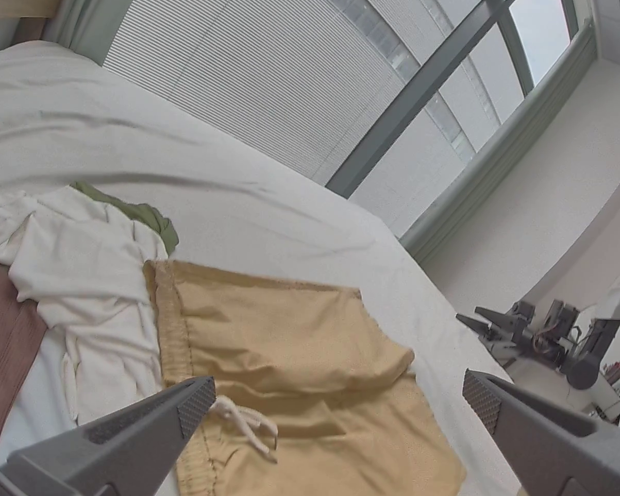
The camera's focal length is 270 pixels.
Please tell me the depth of the spot at pixel column 349, row 135 as seen from the camera. In millimetres, please.
Answer:
~1452 mm
Work out how far the spot at pixel column 185, row 202 is from the camera's viewpoint. In millimetres, please.
Answer:
~488 mm
What depth does the camera see the spot at pixel column 298, row 138 at in millimetres?
Answer:
~1347 mm
Tell me the distance between the spot at pixel column 349, row 135 and the spot at pixel column 236, row 370. In millimetres, please.
Answer:
~1454 mm
I want to know how far the spot at pixel column 155, row 284 is from the camera. In millimetres, please.
Answer:
~268 mm
How far from the camera would you say the spot at pixel column 420, row 175 is in millimetres?
Answer:
~1707 mm
How much distance lies between the spot at pixel column 298, row 138 and the spot at pixel column 155, row 284, point to point in millimetres?
Answer:
~1244 mm
